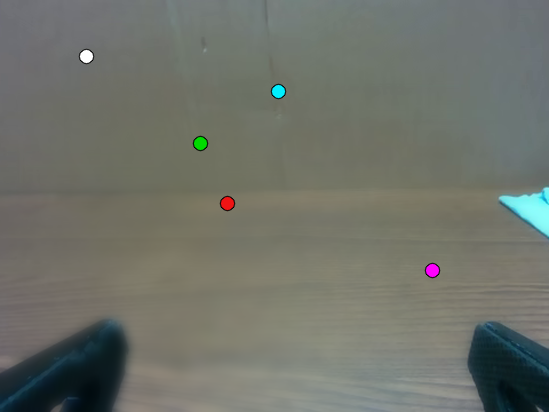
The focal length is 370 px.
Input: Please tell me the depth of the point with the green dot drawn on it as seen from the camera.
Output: 25.1in
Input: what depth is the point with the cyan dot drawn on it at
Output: 22.5in
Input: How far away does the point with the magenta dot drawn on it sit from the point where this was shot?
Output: 15.9in
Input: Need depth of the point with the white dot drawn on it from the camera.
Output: 23.7in
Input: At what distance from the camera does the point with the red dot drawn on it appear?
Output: 24.5in
